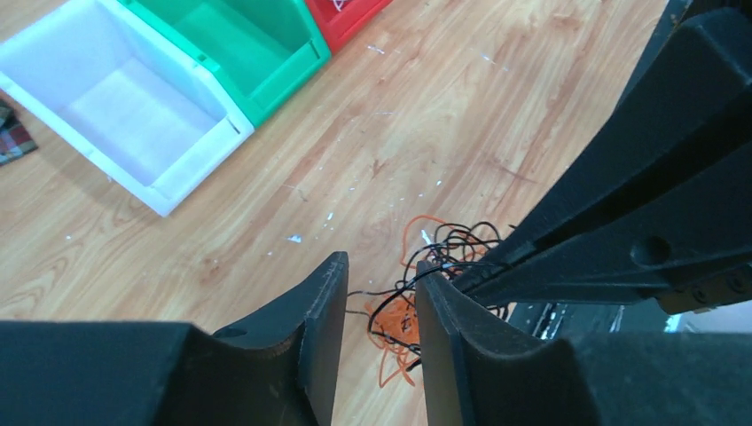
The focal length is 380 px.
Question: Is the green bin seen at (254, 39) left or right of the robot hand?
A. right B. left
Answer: B

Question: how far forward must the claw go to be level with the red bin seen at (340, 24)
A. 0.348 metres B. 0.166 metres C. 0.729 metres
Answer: A

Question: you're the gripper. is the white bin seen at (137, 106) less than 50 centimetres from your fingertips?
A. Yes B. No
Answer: A

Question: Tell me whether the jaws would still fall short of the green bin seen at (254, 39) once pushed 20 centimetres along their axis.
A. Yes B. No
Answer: A

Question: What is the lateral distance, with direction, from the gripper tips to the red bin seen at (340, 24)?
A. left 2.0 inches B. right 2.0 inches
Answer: A

